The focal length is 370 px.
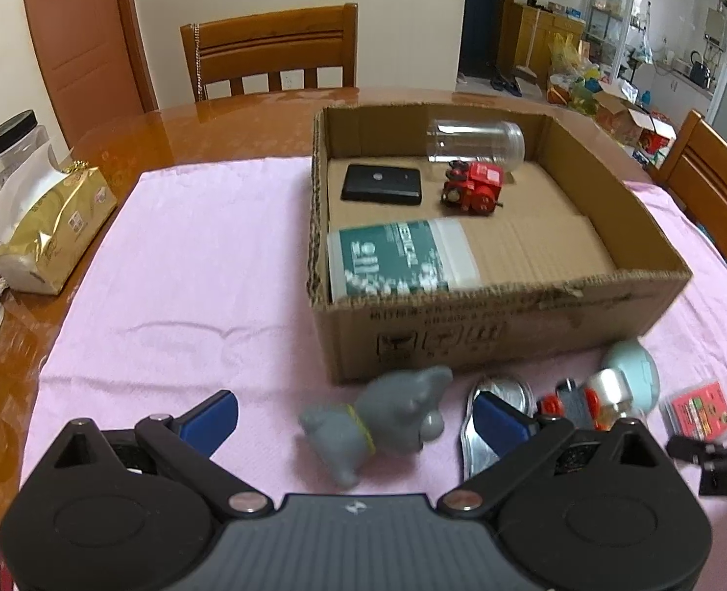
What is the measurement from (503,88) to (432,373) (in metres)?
3.547

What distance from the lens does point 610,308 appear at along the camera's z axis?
0.599ft

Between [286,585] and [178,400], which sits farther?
[178,400]

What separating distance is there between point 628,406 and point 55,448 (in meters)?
0.252

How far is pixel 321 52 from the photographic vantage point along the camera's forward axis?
663 millimetres

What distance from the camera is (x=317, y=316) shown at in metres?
0.159

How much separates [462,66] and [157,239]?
147.49 inches

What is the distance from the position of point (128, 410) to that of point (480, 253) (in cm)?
27.2

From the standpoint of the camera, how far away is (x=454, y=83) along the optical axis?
1829mm

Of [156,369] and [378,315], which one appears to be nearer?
[378,315]

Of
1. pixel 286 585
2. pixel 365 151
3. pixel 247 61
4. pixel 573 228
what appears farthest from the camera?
pixel 247 61

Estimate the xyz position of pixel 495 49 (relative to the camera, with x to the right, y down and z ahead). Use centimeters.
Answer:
(140.2, -260.8, 303.3)

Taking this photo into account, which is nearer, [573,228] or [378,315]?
[378,315]

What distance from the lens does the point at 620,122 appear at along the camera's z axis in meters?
2.172

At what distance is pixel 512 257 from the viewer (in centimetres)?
26.3

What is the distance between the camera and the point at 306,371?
0.217 m

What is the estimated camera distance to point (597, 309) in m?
0.182

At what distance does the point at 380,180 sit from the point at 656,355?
28.1cm

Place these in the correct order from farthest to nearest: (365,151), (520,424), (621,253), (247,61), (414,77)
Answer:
1. (414,77)
2. (247,61)
3. (365,151)
4. (621,253)
5. (520,424)

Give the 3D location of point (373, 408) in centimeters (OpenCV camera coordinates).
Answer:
(0.4, 5.1, 16.0)

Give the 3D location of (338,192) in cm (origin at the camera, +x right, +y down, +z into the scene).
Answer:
(-2.2, -9.0, 31.3)

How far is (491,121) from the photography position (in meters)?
0.331

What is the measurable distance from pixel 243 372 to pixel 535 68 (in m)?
3.942
